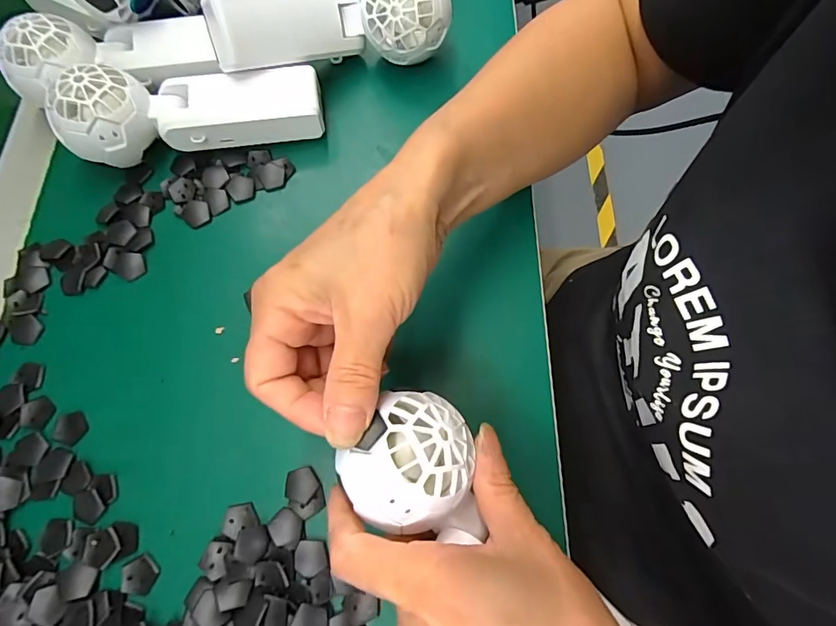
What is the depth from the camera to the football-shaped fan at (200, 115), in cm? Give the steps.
Edge pixels: (45, 116), (324, 120)
Physical size across the view ≈ 18.8 cm
Size in the image = sqrt((324 - 45)^2 + (120 - 116)^2) = 279 px
Focal length ≈ 460 px
Depth = focal length * physical size / size in the image = 460 * 18.8 / 279 = 31.0 cm
